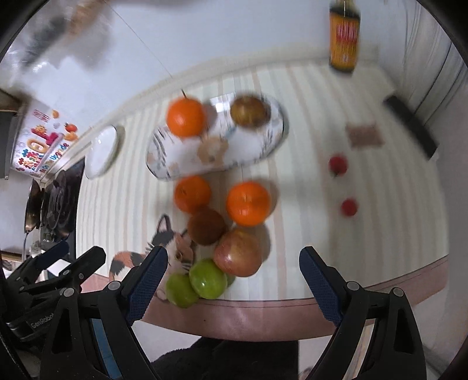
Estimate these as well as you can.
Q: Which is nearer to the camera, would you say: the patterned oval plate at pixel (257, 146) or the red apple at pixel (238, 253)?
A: the red apple
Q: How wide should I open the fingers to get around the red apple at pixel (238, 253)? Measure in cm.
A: 6.2 centimetres
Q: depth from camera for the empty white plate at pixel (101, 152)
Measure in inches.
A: 17.9 inches
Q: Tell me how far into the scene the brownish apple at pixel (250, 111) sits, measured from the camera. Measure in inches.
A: 10.0 inches
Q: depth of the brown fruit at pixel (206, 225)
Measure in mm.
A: 248 millimetres
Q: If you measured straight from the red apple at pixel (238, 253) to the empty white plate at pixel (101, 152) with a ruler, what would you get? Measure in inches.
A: 21.1 inches
